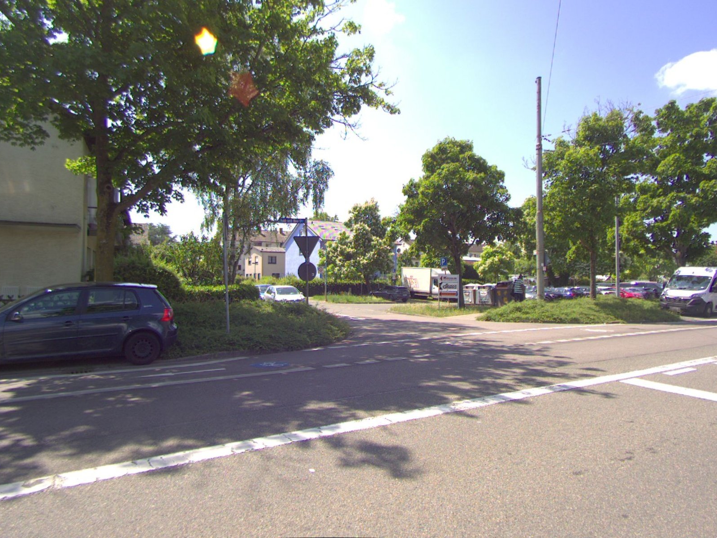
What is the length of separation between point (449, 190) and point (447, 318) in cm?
942

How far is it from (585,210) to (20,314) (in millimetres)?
21700

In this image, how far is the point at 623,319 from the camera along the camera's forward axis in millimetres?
18236

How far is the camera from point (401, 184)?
88.5ft

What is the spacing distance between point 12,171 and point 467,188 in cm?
2026

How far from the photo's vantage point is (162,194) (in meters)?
13.3

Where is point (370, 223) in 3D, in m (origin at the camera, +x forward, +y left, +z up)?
(43.17, -1.16, 4.26)

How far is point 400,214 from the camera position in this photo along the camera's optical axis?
25.9m

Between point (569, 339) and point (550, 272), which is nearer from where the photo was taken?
point (569, 339)

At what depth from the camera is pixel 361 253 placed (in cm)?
4151

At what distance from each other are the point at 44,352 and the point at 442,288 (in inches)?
805

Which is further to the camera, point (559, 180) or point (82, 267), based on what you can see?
point (559, 180)

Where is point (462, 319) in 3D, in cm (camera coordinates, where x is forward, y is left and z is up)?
(1747, -404, -191)

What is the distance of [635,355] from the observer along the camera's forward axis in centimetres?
894

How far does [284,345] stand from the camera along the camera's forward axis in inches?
405

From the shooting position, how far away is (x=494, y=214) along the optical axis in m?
27.8

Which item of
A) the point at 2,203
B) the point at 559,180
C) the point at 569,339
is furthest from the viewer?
the point at 559,180

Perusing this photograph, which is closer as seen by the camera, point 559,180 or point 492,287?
point 559,180

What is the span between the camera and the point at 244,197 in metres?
16.9

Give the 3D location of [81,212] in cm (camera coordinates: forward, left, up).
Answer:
(1610, 1045, 204)

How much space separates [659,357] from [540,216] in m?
15.3

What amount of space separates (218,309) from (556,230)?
60.3ft

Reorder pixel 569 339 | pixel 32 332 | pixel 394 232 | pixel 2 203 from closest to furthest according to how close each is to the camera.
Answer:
pixel 32 332 < pixel 569 339 < pixel 2 203 < pixel 394 232
